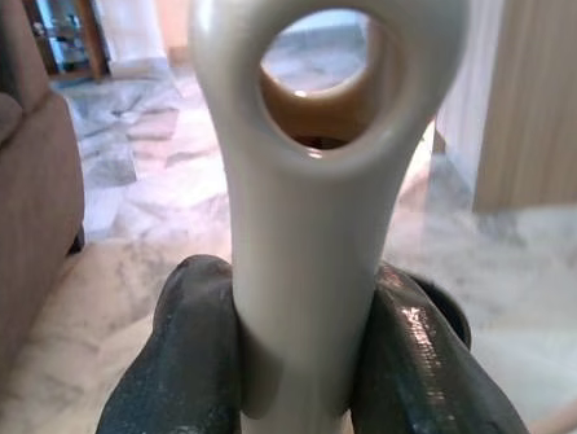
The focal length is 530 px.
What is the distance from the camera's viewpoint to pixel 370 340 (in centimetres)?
7.6

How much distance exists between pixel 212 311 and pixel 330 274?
1.8 cm

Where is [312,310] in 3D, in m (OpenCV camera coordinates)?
(0.003, 0.013, 0.072)

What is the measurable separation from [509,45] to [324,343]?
4.518 feet

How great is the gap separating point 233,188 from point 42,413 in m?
1.148

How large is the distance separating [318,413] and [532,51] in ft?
4.572

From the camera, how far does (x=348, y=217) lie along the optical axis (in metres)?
0.065

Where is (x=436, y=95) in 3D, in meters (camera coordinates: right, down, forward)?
(0.018, -0.014, 0.066)

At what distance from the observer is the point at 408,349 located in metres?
0.069

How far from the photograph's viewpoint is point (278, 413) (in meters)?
0.085

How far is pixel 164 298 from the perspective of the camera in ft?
0.281

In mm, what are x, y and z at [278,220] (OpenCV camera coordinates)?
(-1, 1, 65)

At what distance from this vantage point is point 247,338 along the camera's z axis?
77 mm

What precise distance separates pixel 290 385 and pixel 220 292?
0.018 metres

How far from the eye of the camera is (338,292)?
0.232 feet

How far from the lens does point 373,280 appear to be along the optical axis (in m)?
0.076

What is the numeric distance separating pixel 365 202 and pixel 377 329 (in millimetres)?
21

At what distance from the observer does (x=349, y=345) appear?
0.252 ft
